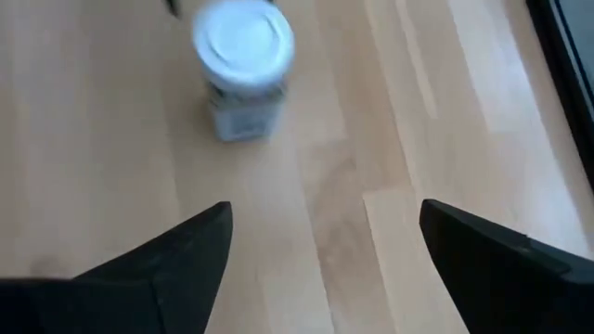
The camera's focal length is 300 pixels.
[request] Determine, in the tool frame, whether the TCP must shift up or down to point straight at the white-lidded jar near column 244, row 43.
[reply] up
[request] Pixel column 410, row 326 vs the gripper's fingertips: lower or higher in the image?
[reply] lower
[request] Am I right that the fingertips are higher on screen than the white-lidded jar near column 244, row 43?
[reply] no
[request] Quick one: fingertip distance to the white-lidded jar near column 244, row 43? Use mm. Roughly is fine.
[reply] 86
